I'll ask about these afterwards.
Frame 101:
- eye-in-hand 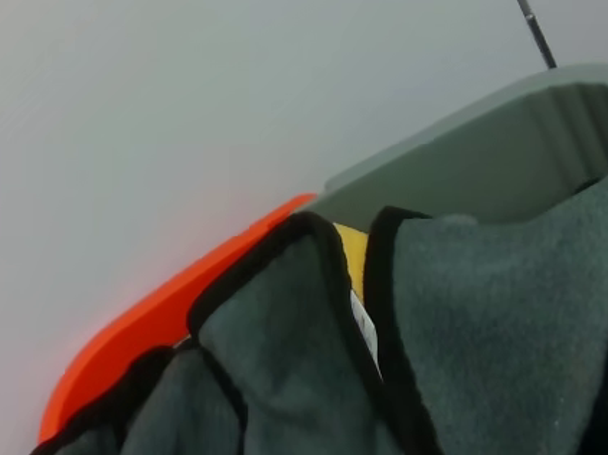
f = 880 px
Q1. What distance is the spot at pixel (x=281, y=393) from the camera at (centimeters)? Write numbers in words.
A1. Thirty centimetres

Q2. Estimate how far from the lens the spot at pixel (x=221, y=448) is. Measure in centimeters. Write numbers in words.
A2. Thirty-one centimetres

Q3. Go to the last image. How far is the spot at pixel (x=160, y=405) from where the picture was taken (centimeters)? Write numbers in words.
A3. Thirty-one centimetres

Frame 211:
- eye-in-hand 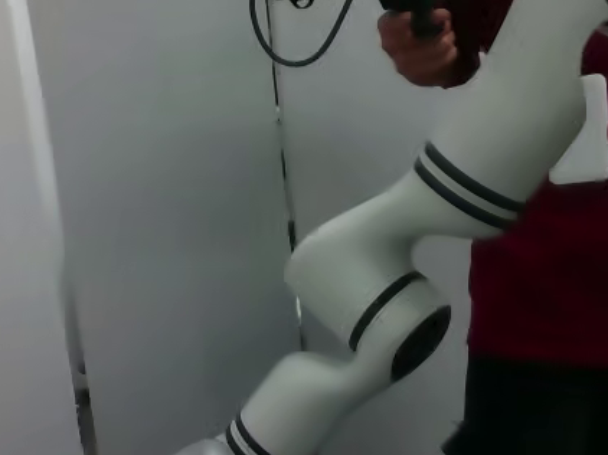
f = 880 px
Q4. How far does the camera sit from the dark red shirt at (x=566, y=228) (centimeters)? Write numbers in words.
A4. Ninety-seven centimetres

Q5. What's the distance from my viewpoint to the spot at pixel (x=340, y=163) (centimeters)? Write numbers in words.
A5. One hundred fifty-two centimetres

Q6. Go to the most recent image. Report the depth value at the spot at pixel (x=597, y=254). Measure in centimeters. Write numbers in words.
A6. Ninety-seven centimetres

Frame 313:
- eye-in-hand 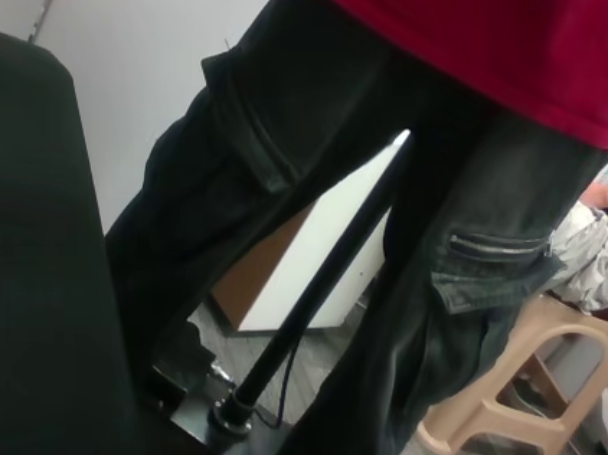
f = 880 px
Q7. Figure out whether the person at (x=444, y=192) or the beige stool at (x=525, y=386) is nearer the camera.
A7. The person

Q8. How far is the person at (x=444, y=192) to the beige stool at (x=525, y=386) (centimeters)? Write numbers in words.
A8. One hundred twenty centimetres

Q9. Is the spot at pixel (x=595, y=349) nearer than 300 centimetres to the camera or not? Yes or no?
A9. Yes

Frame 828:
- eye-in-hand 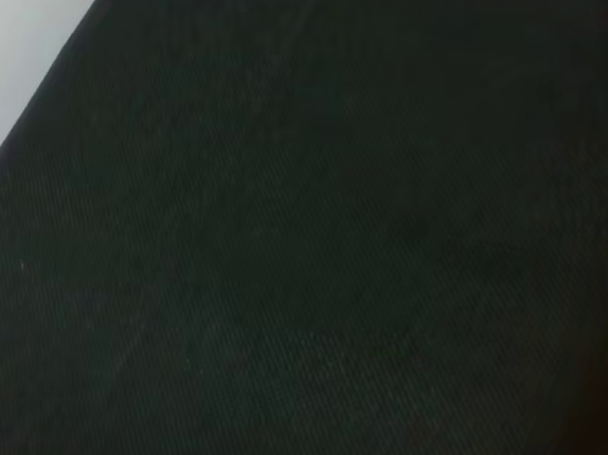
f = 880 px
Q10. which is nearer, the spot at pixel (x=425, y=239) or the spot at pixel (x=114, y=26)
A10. The spot at pixel (x=425, y=239)

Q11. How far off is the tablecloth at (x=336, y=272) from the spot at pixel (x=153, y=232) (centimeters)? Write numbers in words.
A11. Eight centimetres

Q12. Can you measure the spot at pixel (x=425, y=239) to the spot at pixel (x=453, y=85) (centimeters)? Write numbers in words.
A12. Seven centimetres

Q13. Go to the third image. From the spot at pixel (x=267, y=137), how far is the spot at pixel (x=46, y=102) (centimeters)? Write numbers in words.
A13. Thirty centimetres

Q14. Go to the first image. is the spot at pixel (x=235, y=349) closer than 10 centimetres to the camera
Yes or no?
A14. No

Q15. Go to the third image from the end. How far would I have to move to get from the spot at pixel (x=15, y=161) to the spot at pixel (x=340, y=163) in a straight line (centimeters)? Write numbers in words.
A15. Seventy-seven centimetres

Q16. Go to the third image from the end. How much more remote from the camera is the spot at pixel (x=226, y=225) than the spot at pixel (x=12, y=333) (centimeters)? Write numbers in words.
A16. Sixty-five centimetres

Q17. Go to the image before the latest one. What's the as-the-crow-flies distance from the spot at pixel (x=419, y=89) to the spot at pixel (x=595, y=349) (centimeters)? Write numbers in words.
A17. One hundred nineteen centimetres

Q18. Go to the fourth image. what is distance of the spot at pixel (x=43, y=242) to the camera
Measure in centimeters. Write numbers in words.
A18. Thirty-six centimetres

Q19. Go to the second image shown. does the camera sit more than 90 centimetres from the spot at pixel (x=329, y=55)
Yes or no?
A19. Yes

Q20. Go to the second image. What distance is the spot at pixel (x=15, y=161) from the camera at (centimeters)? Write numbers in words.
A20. Eighty-three centimetres

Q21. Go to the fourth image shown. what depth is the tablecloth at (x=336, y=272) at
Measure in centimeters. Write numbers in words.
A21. Thirty-two centimetres

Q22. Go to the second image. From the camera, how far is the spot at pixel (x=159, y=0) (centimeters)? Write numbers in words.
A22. One hundred forty-three centimetres

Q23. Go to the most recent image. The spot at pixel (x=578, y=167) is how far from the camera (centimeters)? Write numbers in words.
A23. Thirty-two centimetres

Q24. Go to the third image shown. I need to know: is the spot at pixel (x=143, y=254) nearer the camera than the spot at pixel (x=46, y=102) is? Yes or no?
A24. No

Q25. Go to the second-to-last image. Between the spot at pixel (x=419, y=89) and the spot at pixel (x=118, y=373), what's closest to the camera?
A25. The spot at pixel (x=118, y=373)

